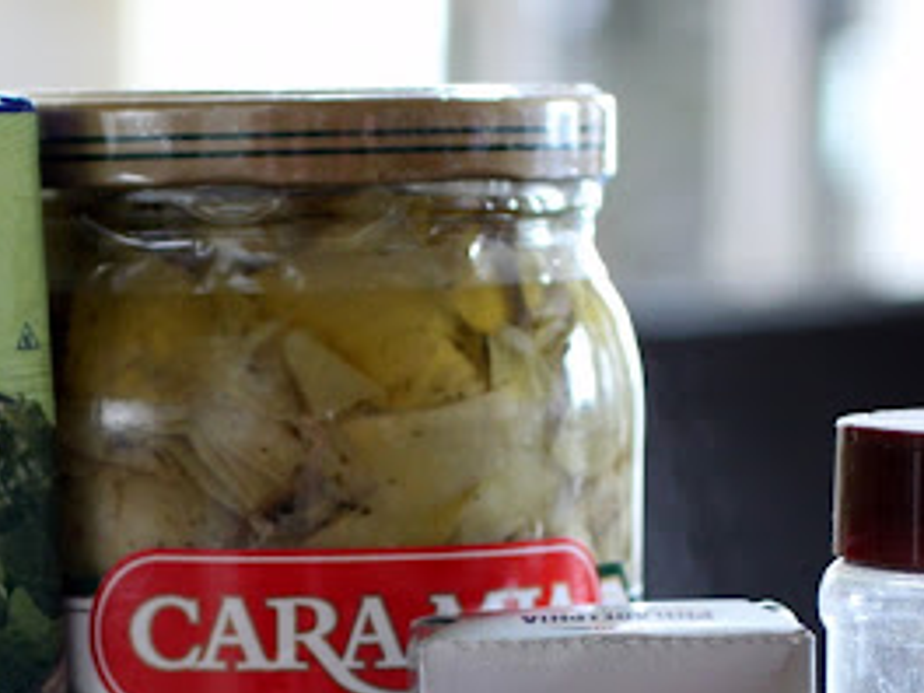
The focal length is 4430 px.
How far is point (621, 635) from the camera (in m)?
0.688
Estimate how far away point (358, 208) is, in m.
0.738
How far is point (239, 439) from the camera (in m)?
0.726
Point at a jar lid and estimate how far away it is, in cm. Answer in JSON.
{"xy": [330, 141], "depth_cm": 72.6}
